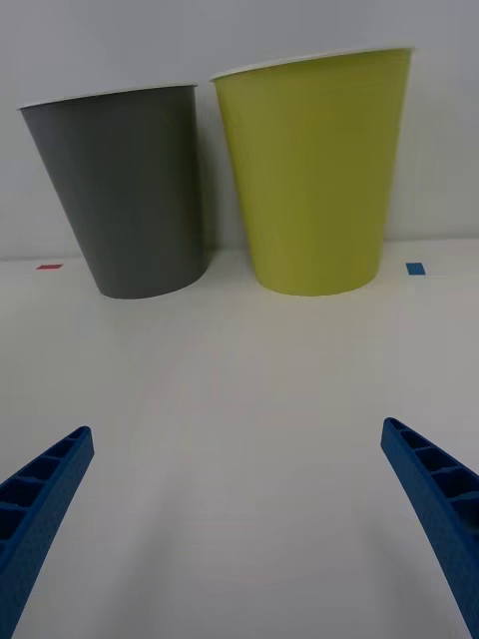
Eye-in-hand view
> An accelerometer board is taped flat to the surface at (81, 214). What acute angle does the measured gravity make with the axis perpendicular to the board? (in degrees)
81 deg
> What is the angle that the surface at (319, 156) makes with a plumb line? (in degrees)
7 deg
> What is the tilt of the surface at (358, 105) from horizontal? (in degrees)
81 deg
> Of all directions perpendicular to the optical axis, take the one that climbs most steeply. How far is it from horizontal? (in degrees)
61 deg
